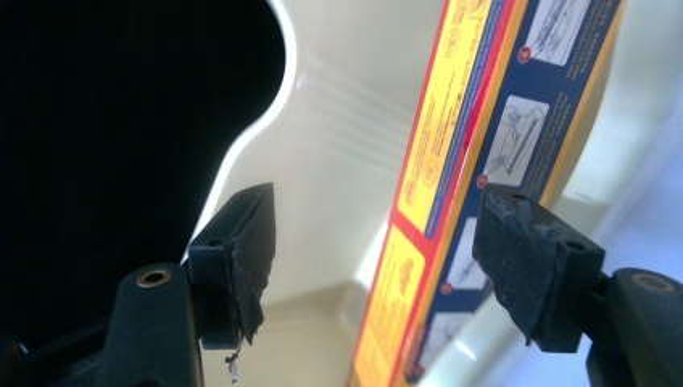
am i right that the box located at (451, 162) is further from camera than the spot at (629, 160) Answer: nope
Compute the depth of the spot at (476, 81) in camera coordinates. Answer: approx. 125 mm
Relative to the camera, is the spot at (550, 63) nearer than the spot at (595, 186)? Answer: yep
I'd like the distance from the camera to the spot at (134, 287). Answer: approx. 65 mm
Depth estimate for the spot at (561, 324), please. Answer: approx. 70 mm
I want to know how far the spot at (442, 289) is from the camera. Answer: approx. 143 mm
